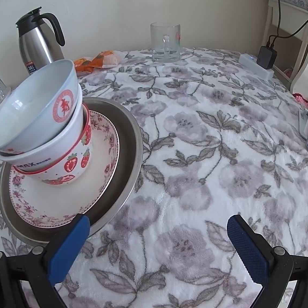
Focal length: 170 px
**Question:** Distance of the power strip at pixel [254, 66] from the lens?
[A] 126 centimetres
[B] 230 centimetres
[C] 69 centimetres
[D] 38 centimetres
**Answer:** D

**Question:** Quick one: depth of point [46, 238]?
[A] 13 centimetres
[B] 23 centimetres
**Answer:** A

**Question:** I'm trying to figure out if point [254, 98] or point [185, 280] is closer to the camera. Which?
[A] point [254, 98]
[B] point [185, 280]
**Answer:** B

**Question:** Point [147, 138] and point [124, 101]: how much farther off is the second one?
[A] 9 centimetres
[B] 15 centimetres
[C] 6 centimetres
**Answer:** C

**Question:** What margin of depth does point [51, 45] have over point [85, 299]?
[A] 13 centimetres
[B] 32 centimetres
[C] 21 centimetres
**Answer:** C

